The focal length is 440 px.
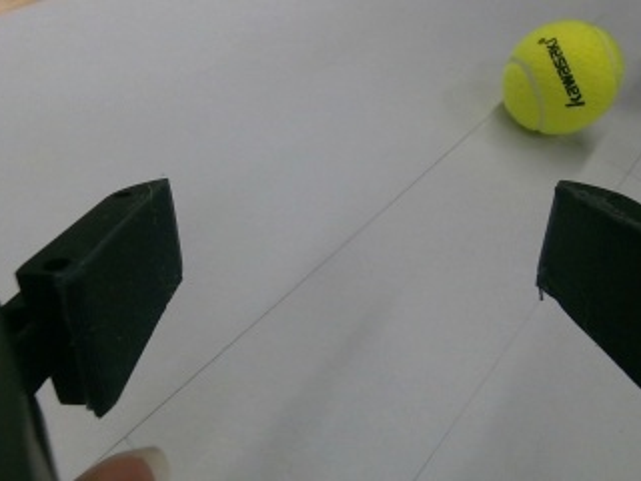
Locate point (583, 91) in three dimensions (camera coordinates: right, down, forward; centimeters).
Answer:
(14.9, -8.4, 24.0)

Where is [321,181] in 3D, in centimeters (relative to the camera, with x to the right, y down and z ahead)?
(0.1, -3.3, 24.8)

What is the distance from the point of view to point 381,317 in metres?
0.203

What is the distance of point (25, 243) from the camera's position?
21.0cm

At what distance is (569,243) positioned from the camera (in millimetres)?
88

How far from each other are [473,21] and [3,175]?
14.12 inches

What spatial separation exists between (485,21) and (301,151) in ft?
0.752

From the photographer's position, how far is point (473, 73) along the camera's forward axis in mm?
320

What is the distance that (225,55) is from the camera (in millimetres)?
306

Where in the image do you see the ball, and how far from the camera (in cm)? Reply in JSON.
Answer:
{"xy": [563, 77], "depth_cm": 23.9}

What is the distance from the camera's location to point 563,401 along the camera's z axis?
18.7 cm

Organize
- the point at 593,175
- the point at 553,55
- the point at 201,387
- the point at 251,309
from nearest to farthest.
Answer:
1. the point at 201,387
2. the point at 251,309
3. the point at 553,55
4. the point at 593,175

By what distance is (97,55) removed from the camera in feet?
0.969

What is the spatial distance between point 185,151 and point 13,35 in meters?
0.169

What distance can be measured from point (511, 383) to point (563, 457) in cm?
3.4

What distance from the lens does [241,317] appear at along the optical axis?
197mm

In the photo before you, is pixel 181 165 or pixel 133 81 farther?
pixel 133 81
